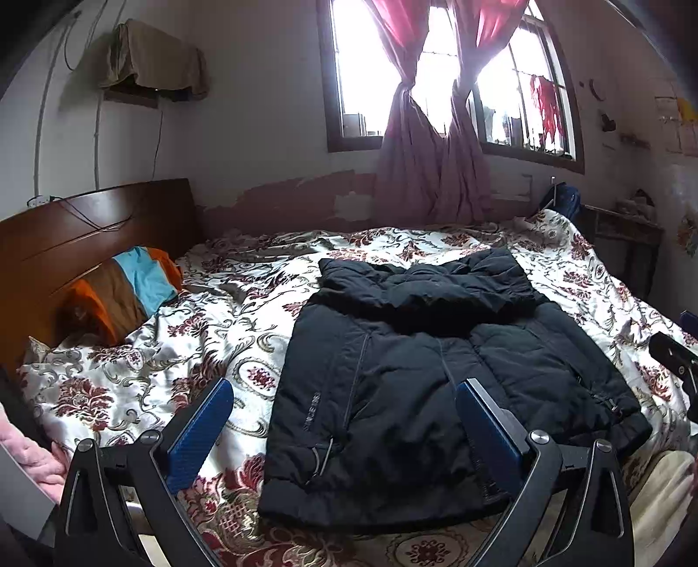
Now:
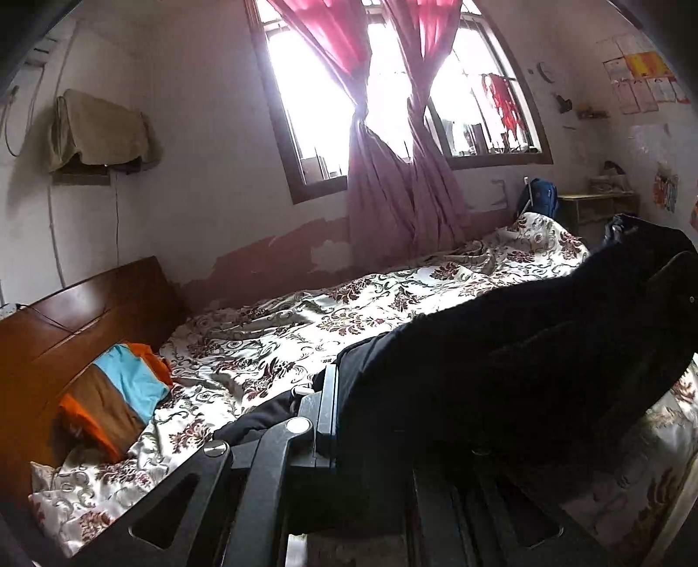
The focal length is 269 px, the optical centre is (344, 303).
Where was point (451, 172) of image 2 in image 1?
[482, 155]
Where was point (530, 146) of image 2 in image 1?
[565, 152]
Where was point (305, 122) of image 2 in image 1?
[353, 82]
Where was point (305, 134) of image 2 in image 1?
[351, 92]
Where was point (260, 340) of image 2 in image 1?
[271, 264]
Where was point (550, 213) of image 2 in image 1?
[569, 216]
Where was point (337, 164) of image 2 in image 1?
[376, 126]
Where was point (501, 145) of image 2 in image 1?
[536, 143]
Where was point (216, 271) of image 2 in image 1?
[242, 202]
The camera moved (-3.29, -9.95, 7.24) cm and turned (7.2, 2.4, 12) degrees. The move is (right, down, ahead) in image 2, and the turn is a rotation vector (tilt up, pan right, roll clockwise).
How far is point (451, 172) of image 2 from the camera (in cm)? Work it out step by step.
Match in image 1: (482, 155)
Lens distortion: too large to triangulate
Depth by eye ≈ 126.8 cm
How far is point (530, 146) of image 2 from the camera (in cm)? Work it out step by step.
Match in image 1: (565, 152)
Lens distortion: too large to triangulate
Depth by eye ≈ 126.1 cm
